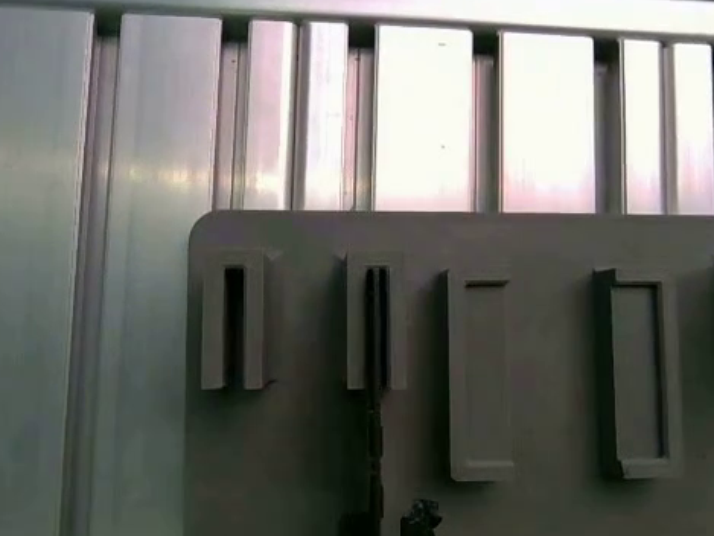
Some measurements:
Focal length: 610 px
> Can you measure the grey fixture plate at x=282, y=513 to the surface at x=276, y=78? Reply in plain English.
From the grey fixture plate at x=282, y=513 to the surface at x=276, y=78 it is 5.1 inches.
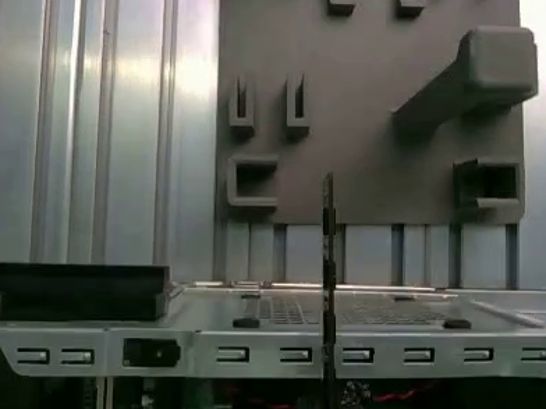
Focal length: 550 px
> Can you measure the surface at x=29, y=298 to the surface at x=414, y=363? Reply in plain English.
From the surface at x=29, y=298 to the surface at x=414, y=363 it is 5.8 inches.
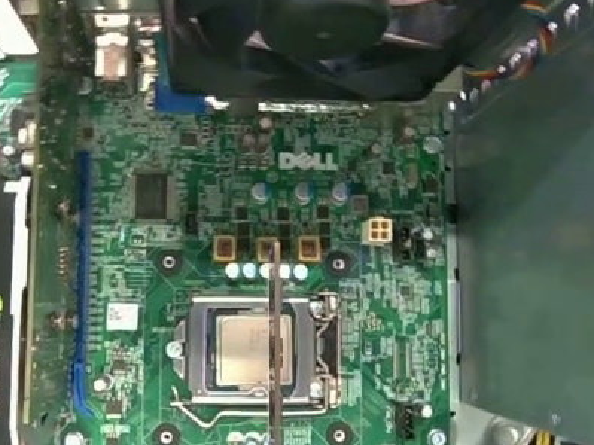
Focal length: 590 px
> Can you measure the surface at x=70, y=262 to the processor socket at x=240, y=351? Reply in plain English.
From the surface at x=70, y=262 to the processor socket at x=240, y=351 it is 3.1 inches.
